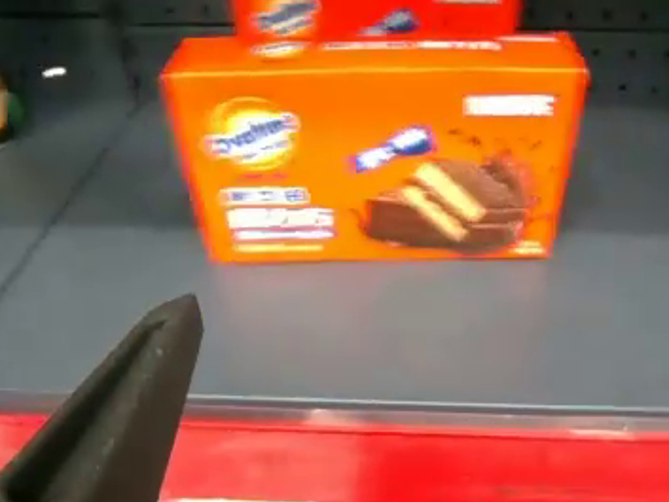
(1) Set the gripper width for the orange box: how wide is it?
Solution: about 4.0 inches
(2) How far into the scene is the orange box, counting from the camera?
Solution: about 10.8 inches
(3) How long is the orange box please?
Solution: about 7.0 inches
